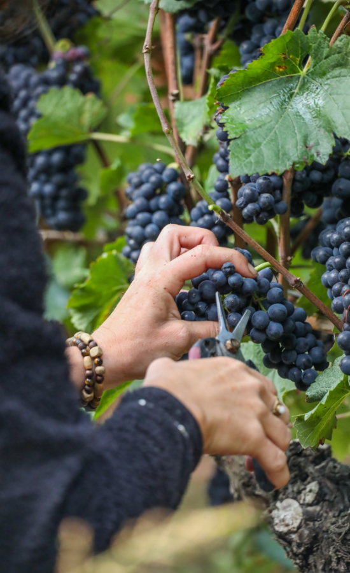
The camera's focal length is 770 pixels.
Q1. Is the breadth of the pruning shears smaller than 9 centimetres? Yes or no?
A1. yes

Q2. What's the camera's distance to the pruning shears? Write numbers in words.
A2. fifty-nine centimetres

Q3. Actual length of the beaded bracelet, please. Write numbers in words.
A3. seven centimetres

Q4. The pruning shears, length end to end? Write numbers in words.
A4. sixteen centimetres

